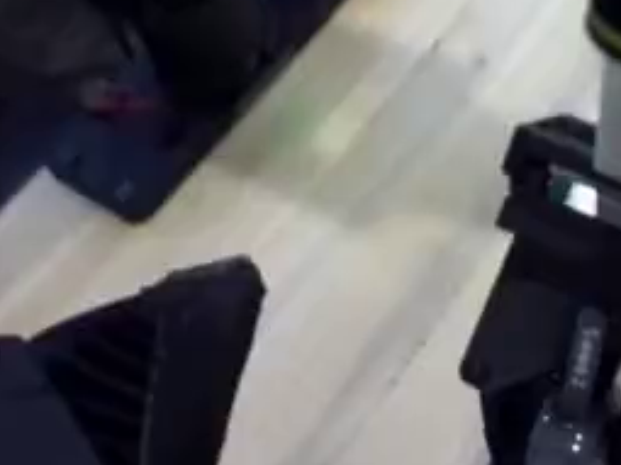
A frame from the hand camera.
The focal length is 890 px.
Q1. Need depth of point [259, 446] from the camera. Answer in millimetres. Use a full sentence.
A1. From the lens, point [259, 446] is about 376 millimetres away.

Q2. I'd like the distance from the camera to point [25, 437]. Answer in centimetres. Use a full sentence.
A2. Looking through the camera, point [25, 437] is about 13 centimetres away.

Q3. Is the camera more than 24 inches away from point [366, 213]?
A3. No

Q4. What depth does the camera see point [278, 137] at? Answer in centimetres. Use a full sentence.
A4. From where the picture was taken, point [278, 137] is about 45 centimetres away.

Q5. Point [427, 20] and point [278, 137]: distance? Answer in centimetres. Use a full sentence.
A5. The vector from point [427, 20] to point [278, 137] has a length of 10 centimetres.

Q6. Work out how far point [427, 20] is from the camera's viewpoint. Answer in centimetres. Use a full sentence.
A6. Point [427, 20] lies at roughly 46 centimetres from the camera.

